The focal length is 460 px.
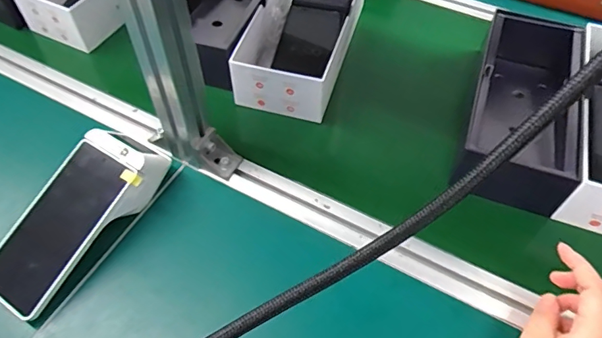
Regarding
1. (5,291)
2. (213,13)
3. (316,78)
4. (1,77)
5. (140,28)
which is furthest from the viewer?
(213,13)

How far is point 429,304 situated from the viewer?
431 mm

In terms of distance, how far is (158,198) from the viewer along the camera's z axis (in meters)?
0.510

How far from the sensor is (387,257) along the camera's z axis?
479 millimetres

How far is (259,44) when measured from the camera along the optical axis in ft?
2.025

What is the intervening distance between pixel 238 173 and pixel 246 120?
0.375 ft

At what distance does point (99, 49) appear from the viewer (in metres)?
0.672

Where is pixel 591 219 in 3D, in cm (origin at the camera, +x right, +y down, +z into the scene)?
(30.3, 5.3, 48.9)

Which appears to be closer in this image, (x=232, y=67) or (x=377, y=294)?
(x=377, y=294)

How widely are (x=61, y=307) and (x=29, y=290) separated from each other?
3.4 centimetres

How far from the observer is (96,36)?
0.693 m

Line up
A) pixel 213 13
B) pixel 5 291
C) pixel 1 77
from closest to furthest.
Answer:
pixel 5 291 → pixel 1 77 → pixel 213 13

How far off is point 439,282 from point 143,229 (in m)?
0.313

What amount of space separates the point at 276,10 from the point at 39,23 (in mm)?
361

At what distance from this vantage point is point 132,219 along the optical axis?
1.608ft

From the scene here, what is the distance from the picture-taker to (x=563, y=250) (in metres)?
0.398

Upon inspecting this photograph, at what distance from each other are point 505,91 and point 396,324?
0.345 meters

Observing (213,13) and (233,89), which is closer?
(233,89)

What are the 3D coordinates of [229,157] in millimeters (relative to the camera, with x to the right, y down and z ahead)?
(-83, -14, 531)

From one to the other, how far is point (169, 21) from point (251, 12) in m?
0.232

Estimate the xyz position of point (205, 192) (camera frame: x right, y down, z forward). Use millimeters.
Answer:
(-107, 26, 513)

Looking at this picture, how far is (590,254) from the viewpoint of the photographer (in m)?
0.516

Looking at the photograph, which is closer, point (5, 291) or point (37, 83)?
point (5, 291)
